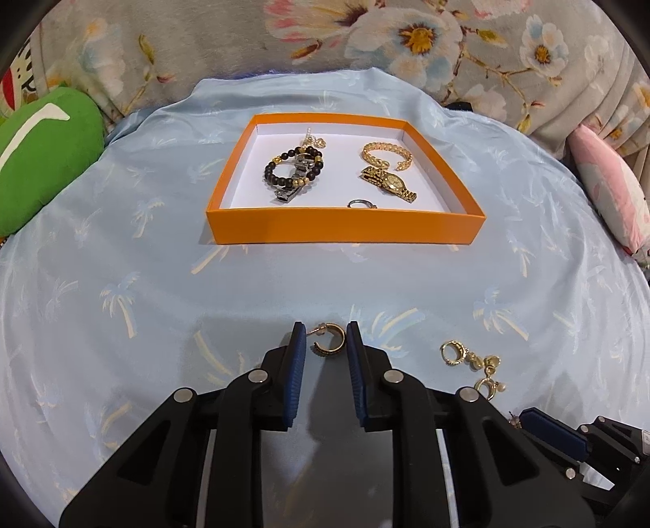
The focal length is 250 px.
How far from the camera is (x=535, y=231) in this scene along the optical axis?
0.715 feet

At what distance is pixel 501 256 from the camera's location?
7.21 inches

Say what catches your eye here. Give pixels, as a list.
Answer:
- gold half-hoop earring (330, 345)
- beaded bracelet (295, 167)

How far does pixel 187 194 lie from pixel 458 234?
0.244 metres

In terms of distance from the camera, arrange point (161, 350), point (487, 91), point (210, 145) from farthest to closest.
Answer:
1. point (487, 91)
2. point (210, 145)
3. point (161, 350)

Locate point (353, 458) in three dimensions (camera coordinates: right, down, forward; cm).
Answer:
(1.3, 9.0, 8.9)

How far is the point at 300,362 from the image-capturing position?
99mm

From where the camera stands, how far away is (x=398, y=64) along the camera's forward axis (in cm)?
33.1

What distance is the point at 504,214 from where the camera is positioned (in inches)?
9.00

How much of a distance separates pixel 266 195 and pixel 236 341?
133 mm

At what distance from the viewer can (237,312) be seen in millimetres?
136

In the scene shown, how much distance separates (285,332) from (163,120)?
0.411 metres

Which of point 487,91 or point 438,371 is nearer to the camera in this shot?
point 438,371

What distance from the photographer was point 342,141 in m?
0.287

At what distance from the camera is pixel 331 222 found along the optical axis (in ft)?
0.529

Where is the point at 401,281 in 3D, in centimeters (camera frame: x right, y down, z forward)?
(5.0, 1.1, 15.9)

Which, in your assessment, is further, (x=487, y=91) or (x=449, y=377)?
(x=487, y=91)

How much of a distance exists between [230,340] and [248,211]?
78mm
